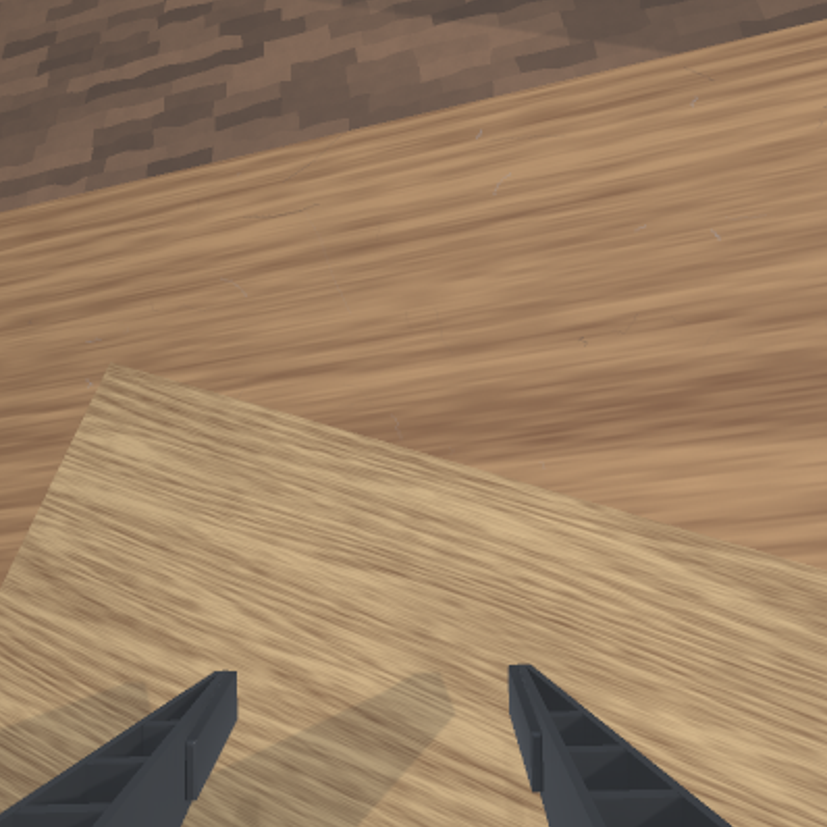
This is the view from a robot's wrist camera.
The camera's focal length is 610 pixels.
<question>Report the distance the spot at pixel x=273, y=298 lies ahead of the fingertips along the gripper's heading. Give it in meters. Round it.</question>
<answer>0.07 meters.</answer>
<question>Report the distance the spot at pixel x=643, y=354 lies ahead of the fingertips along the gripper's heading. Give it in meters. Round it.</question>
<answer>0.04 meters.</answer>
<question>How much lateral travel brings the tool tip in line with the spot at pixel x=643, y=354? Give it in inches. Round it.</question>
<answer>Right by 3 inches.</answer>
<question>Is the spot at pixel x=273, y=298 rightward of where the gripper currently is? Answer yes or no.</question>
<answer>No.</answer>
